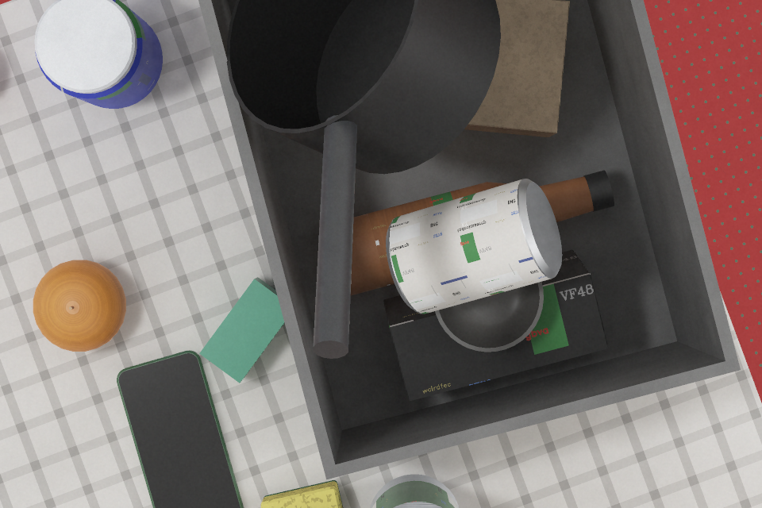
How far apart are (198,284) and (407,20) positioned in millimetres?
320

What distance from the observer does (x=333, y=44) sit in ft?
4.543

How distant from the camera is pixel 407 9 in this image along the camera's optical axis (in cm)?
134.7

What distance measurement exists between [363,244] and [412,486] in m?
0.192

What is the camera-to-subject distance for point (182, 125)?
1535mm

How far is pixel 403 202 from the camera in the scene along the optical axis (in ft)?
5.029

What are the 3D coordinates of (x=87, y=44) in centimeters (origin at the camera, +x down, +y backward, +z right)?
(-15.4, -138.1, -21.5)

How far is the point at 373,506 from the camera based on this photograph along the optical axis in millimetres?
1498

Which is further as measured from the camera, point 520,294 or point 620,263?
point 620,263

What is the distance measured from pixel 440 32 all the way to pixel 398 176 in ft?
1.016

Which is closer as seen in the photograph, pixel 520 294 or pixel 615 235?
pixel 520 294

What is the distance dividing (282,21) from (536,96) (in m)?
0.219

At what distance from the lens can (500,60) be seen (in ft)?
4.766

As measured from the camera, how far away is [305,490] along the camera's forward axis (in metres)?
1.517

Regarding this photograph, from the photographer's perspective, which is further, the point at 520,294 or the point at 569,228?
the point at 569,228

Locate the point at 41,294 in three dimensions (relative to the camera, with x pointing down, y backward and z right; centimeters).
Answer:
(3.2, -148.1, -26.7)

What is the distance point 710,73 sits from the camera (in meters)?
2.312
